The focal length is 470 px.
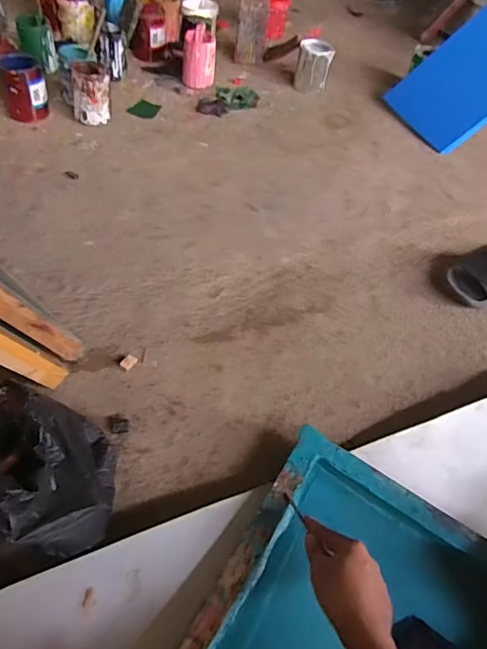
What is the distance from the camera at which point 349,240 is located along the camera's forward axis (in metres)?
1.08

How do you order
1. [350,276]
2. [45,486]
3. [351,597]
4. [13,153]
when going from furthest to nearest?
[13,153] → [350,276] → [45,486] → [351,597]

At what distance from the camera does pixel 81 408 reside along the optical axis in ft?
2.39

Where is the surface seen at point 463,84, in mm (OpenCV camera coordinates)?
(617, -678, 1362)

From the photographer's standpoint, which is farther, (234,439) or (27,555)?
(234,439)

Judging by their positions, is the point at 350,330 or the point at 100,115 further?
the point at 100,115

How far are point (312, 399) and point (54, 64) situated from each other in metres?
1.25

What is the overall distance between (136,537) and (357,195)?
92.4 cm

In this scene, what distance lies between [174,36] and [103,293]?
3.730ft

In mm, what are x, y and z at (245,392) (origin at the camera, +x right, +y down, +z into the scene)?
(1, 115, 798)

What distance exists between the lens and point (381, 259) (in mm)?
1049

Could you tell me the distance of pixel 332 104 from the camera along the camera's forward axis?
1.43 m

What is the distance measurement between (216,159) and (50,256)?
0.51 m

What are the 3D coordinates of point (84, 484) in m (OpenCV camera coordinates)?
(-0.203, 0.205, 0.585)

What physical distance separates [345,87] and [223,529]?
137.9cm

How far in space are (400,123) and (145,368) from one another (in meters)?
1.09

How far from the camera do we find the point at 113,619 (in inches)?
21.90

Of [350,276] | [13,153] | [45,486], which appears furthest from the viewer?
[13,153]

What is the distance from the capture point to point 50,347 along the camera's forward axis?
2.310 feet

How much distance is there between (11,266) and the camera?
0.89m

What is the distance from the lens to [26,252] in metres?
0.91

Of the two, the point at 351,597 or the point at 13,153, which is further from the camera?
the point at 13,153

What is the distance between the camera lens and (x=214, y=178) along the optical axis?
3.679 feet
